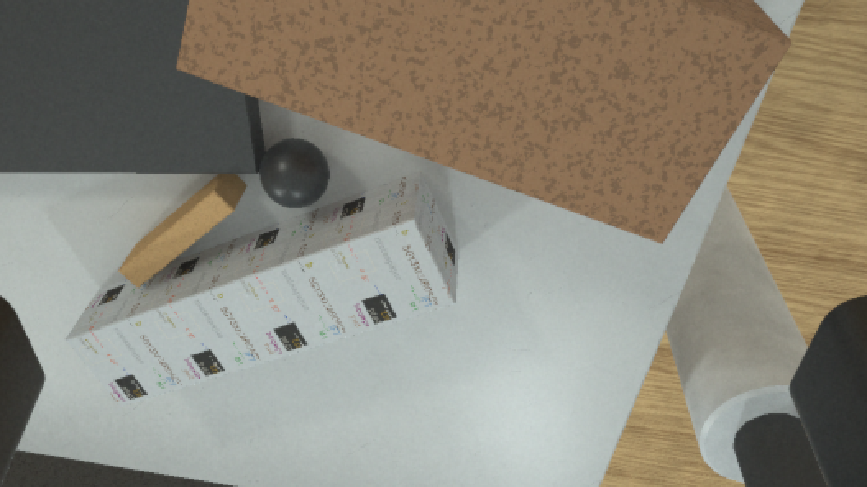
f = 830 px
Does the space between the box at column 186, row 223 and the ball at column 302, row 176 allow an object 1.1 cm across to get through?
Yes.
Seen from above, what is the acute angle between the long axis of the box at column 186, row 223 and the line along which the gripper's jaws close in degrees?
41
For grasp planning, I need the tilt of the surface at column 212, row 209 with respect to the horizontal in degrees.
1
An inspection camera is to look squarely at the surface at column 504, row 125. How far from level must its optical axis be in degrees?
90
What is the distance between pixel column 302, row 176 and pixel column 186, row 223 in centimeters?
7.9
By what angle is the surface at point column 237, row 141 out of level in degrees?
0
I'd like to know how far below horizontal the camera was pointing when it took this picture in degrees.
59
